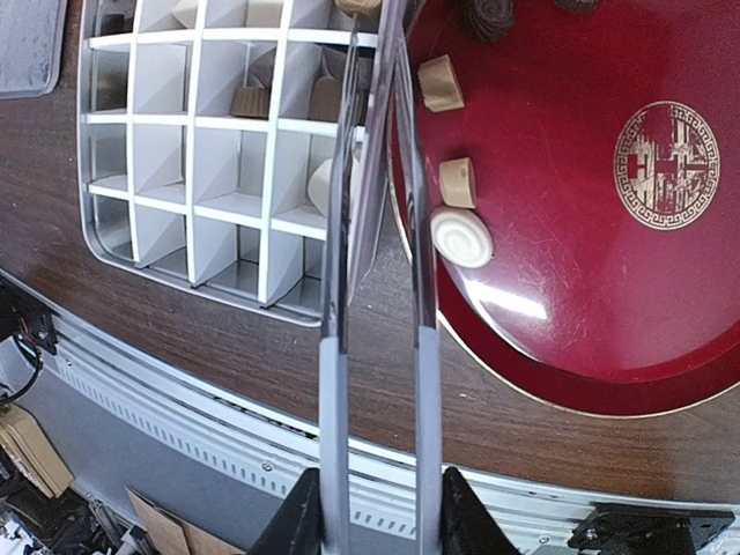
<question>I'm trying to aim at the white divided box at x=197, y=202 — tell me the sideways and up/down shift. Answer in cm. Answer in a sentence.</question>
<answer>Move the gripper 9.3 cm to the left and 4.7 cm up.</answer>
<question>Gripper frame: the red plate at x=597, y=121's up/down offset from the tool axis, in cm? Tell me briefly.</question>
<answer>9.1 cm up in the tool frame.</answer>
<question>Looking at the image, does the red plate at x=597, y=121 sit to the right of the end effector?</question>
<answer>Yes</answer>
